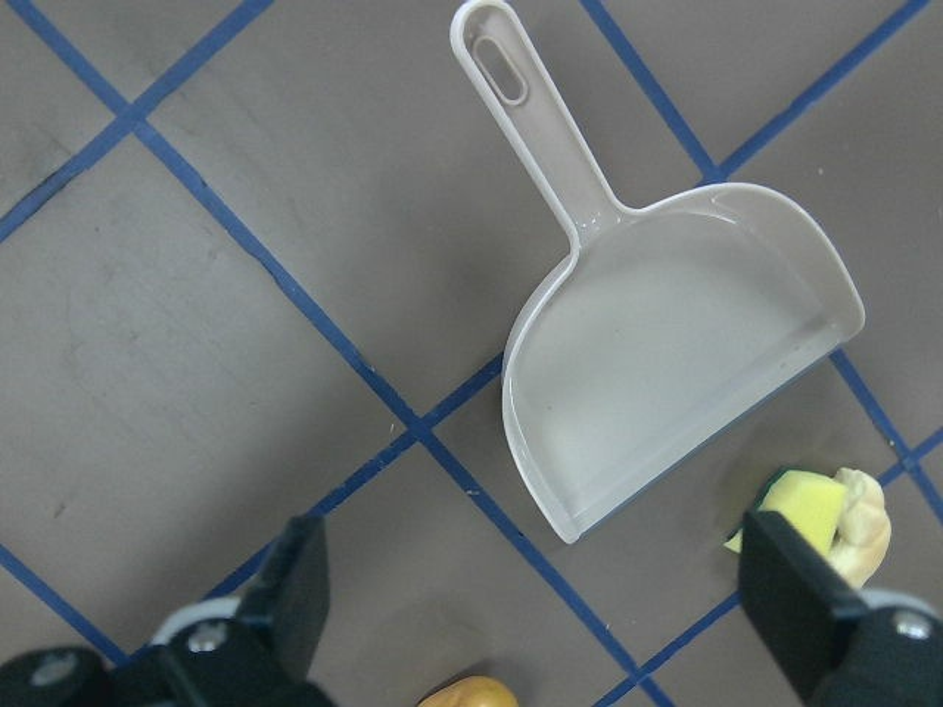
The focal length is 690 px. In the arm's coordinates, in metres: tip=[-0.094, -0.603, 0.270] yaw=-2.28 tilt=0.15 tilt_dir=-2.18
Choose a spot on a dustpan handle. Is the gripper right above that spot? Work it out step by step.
Dustpan handle: pixel (492, 47)
Spot straight below the gripper: (445, 333)
Error right in the picture ~ 0.032 m
Error up in the picture ~ 0.163 m
Picture right, in the arm's axes = (cos(yaw), sin(yaw)) = (cos(-2.28), sin(-2.28)) = (-0.651, -0.759)
Picture up, in the arm's axes = (-sin(yaw), cos(yaw)) = (0.759, -0.651)
Move = error right * picture right + error up * picture up = 0.032 * (-0.651, -0.759) + 0.163 * (0.759, -0.651) = (0.103, -0.130) m
Goal = tip + move = (-0.094, -0.603) + (0.103, -0.130) = (0.009, -0.733) m
Length of the move = sqrt(0.103**2 + (-0.130)**2) = 0.166 m
Lined up (within 0.02 m)? 0.166 >= 0.02, so no
